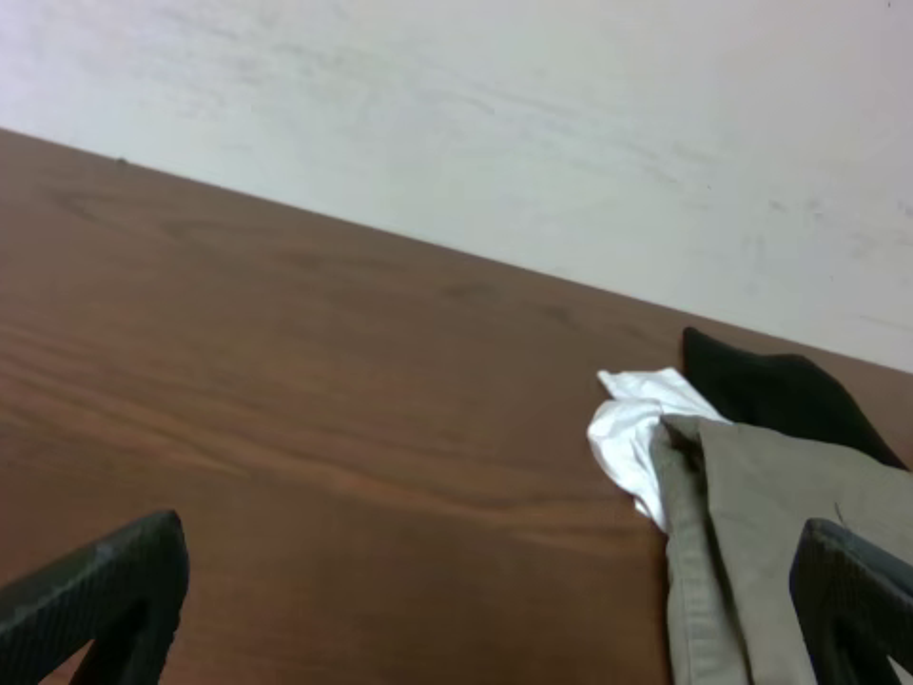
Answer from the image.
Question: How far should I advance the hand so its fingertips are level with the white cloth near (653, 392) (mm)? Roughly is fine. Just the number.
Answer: 335

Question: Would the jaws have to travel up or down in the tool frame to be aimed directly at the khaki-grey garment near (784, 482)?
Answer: down

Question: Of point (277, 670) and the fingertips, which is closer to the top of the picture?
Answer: the fingertips

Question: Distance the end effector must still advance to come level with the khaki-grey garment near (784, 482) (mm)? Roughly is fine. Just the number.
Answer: 196

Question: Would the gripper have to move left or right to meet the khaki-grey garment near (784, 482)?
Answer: right

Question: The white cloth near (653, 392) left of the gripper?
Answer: no

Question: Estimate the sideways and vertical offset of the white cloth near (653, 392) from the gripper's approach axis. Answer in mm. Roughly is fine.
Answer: right by 122, then down by 158

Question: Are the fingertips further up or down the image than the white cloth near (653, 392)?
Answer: down

